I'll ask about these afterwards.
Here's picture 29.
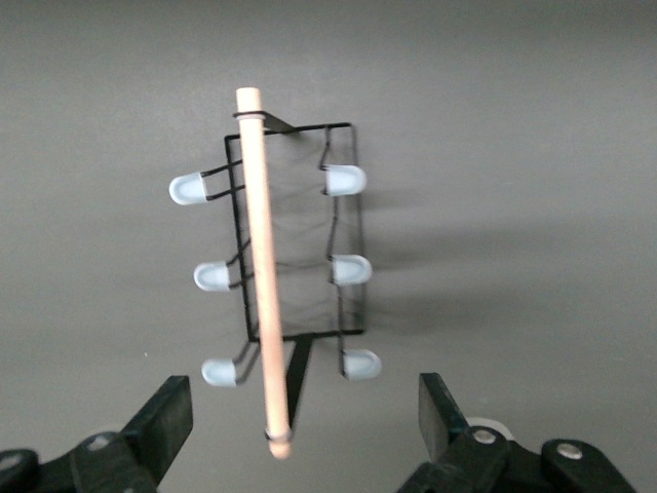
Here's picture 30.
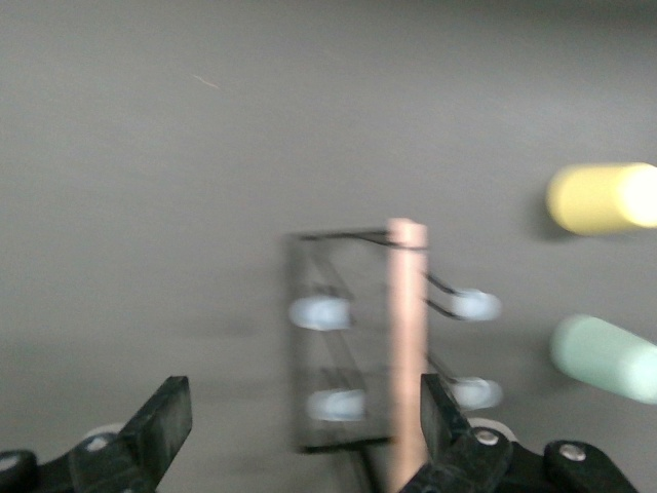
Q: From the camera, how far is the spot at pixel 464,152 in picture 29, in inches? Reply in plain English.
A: About 15.9 inches.
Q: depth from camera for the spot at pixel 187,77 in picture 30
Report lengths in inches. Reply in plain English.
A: About 15.2 inches.
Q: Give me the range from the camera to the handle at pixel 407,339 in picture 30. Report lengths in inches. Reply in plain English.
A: 10.1 inches or so.
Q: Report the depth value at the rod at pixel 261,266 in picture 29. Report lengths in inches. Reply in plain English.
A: That's 9.9 inches.
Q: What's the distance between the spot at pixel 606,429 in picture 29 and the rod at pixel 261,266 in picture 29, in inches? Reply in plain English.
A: My estimate is 18.3 inches.
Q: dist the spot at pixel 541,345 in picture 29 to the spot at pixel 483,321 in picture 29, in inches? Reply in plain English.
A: About 2.9 inches apart.
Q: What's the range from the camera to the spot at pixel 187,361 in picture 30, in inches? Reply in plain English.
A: The camera is 15.8 inches from the spot at pixel 187,361 in picture 30.
